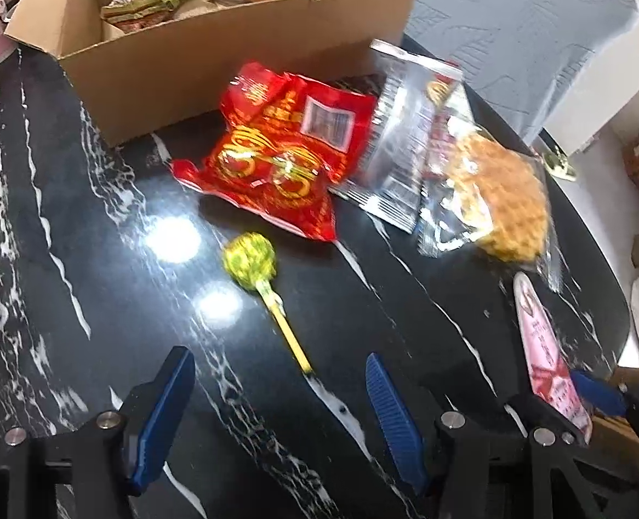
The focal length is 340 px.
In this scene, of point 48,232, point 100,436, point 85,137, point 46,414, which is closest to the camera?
point 100,436

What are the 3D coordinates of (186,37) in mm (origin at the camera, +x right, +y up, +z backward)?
(-67, 120, -141)

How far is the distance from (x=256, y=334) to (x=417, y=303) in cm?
9.2

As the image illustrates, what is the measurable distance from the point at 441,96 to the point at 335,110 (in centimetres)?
7.7

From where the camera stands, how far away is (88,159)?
7.42 inches

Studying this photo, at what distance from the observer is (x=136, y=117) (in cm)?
17.9

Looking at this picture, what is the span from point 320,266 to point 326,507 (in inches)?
5.37

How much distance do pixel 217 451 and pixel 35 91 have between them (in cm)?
34.4

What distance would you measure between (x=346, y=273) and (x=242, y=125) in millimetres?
103

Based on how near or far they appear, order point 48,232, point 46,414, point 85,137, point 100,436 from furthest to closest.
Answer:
point 85,137 → point 48,232 → point 46,414 → point 100,436

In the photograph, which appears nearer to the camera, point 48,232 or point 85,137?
point 48,232

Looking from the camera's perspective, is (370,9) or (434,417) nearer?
(434,417)

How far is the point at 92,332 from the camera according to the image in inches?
6.15

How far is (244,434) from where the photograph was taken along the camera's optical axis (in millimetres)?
154

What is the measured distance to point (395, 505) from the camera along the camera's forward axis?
15.1 cm

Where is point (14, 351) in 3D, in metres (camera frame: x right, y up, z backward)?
(-0.190, -0.058, -0.141)

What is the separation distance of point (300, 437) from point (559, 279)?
205mm

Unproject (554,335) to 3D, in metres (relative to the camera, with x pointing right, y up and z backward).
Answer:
(0.173, -0.053, -0.197)

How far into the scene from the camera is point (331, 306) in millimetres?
182

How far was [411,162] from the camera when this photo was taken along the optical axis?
0.609ft

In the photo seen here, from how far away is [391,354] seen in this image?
0.178m

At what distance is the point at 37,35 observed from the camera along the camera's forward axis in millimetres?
99

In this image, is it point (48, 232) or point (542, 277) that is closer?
point (48, 232)
